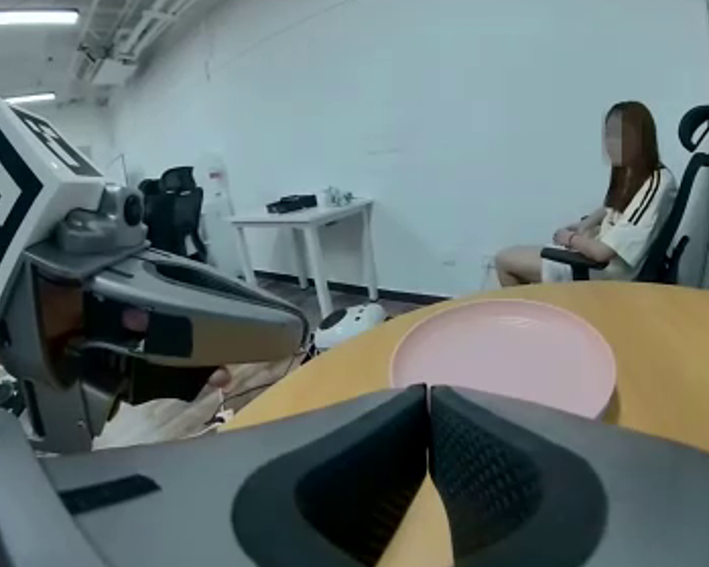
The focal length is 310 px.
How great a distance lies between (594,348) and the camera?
0.310 meters

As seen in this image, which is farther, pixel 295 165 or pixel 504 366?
pixel 295 165

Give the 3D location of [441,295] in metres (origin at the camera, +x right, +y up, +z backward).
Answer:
(0.585, -0.092, -2.042)

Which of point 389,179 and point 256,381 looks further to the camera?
point 389,179

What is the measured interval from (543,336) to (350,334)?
1.326 m

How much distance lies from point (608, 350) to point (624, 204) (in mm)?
879

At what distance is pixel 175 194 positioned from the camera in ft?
7.917

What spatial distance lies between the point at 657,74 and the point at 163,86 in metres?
4.886

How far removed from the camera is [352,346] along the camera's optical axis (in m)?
0.499

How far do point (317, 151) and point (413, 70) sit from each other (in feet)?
3.090

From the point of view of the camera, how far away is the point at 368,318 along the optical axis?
168.7cm

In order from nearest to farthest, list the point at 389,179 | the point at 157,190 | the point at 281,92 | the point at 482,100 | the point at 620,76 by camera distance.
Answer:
1. the point at 620,76
2. the point at 482,100
3. the point at 389,179
4. the point at 281,92
5. the point at 157,190

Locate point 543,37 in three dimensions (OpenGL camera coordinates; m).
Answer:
(0.929, 1.267, -1.080)

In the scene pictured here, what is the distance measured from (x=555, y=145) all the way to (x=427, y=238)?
97.8 centimetres

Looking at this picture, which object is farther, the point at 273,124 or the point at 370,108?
the point at 273,124

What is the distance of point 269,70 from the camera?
7.339 feet

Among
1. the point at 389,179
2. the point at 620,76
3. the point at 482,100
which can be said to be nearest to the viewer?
the point at 620,76

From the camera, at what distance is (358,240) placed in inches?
89.39

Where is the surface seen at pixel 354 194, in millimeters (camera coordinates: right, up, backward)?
(-13, 634, -2160)

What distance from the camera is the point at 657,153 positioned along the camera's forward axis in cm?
69.1

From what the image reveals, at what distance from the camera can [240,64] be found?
7.914 ft

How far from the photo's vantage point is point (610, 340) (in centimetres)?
35.9

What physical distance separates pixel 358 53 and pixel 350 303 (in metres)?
1.790
